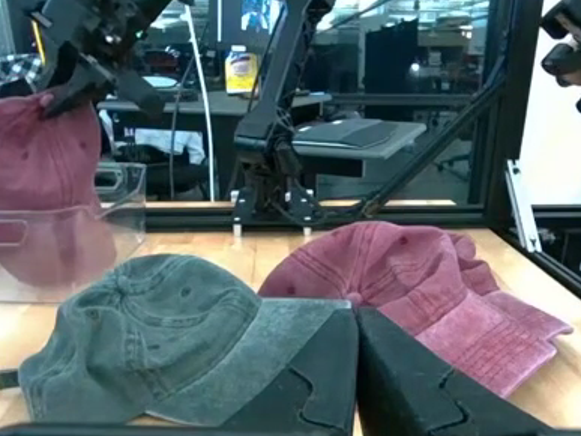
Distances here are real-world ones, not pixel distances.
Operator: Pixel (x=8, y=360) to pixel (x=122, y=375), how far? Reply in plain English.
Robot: Straight line: 14.2 centimeters.
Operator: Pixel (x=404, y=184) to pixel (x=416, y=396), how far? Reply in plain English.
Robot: Straight line: 70.9 centimeters.
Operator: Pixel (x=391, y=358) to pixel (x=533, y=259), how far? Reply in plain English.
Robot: Straight line: 65.1 centimeters.
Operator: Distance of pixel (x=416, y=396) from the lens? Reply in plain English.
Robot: The depth is 6.4 centimeters.
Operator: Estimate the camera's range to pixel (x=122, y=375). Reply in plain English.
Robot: Somewhere near 35.9 centimeters.
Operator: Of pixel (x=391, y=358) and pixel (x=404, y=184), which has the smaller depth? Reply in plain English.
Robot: Pixel (x=391, y=358) is nearer.
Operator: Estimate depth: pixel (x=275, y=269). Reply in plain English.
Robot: Depth: 50.2 centimeters.
